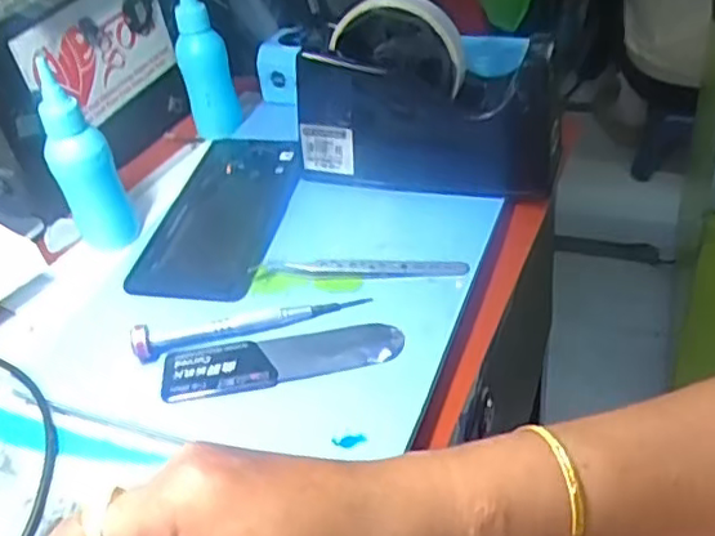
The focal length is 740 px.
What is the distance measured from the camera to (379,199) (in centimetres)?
48.1

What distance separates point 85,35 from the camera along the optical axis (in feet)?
1.587

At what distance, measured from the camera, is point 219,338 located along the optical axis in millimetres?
382

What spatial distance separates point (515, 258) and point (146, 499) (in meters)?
0.290

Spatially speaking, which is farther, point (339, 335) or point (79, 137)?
point (79, 137)

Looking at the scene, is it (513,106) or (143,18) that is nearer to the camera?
(513,106)

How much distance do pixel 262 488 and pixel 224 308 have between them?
0.637 feet

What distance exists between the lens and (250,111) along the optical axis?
22.94 inches

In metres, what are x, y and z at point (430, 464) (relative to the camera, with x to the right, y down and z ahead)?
(0.026, 0.069, 0.261)

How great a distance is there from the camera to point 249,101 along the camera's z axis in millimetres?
598

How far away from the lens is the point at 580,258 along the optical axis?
1659 mm

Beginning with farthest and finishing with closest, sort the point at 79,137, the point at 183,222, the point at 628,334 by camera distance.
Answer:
the point at 628,334
the point at 183,222
the point at 79,137

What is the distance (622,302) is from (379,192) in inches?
47.05

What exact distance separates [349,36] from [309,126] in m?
0.060

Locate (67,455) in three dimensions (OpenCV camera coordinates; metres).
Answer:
(-0.133, 0.086, 0.341)

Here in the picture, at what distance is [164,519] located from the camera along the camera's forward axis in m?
0.223

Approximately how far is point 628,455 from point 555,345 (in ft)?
4.031

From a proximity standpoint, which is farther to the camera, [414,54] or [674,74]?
[674,74]

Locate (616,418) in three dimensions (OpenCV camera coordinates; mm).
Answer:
(102, 59, 293)

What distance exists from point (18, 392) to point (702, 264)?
2.995 ft

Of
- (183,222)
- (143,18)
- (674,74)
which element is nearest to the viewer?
(183,222)

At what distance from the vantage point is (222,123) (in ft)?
1.817

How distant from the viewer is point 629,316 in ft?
4.880
